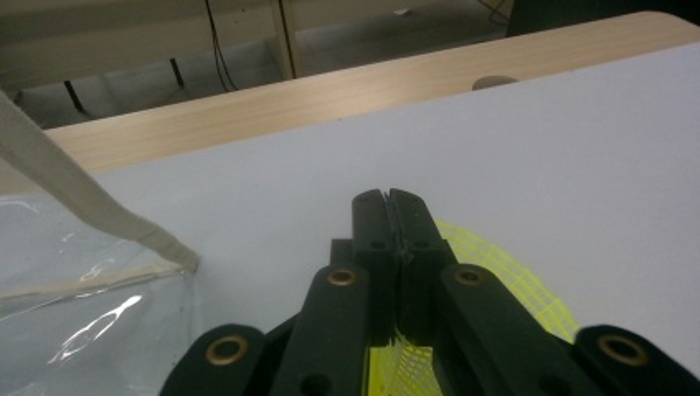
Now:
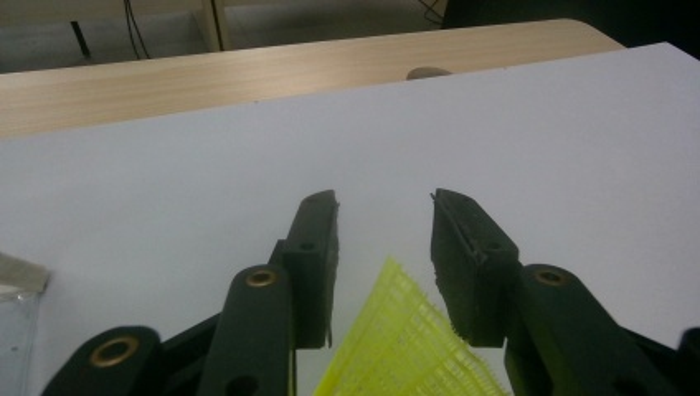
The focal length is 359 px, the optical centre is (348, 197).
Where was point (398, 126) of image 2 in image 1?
[465, 133]
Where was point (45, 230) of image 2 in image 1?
[191, 225]
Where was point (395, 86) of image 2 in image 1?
[461, 97]
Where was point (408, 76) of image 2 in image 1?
[474, 86]
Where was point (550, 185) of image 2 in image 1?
[619, 182]
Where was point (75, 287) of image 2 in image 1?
[215, 267]
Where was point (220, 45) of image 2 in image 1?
[292, 67]
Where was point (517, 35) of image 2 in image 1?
[587, 35]
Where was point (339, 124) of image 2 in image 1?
[411, 134]
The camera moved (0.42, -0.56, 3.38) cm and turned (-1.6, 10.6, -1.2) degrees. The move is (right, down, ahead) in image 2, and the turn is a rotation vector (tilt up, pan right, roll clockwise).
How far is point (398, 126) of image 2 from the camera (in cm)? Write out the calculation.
In image 1: (465, 133)
Lens distortion: small
Corrected for the turn = (465, 133) rotated by (1.6, -10.6, 1.2) degrees = (397, 127)
Disparity in x = 397 - 398 = -1 px, too small to triangulate
Estimated depth ~ 22.8 cm
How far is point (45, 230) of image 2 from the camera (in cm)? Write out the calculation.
In image 1: (191, 225)
Lens distortion: small
Corrected for the turn = (191, 225) rotated by (1.6, -10.6, 1.2) degrees = (104, 213)
Disparity in x = 104 - 45 = 59 px
Pixels from centre = 104 - 348 = -244 px
Depth = (focal length * move right - pixels from centre * move ahead) / disparity = (359 * 0.42 - (-244) * 3.38) / 59 = (150.78 - (-824.72)) / 59 = 975.5 / 59 = 16.5 cm
